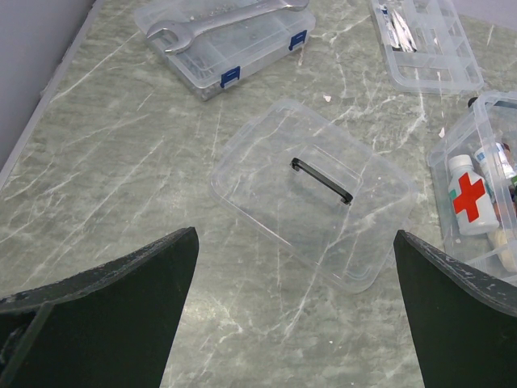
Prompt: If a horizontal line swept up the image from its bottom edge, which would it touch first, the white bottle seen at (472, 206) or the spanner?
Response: the white bottle

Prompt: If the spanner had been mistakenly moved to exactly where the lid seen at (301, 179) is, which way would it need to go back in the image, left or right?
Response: left

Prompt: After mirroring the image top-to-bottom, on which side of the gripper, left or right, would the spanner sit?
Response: left

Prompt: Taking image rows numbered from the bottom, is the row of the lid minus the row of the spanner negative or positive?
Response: negative

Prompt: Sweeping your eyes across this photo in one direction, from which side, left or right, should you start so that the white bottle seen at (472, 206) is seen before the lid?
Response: right

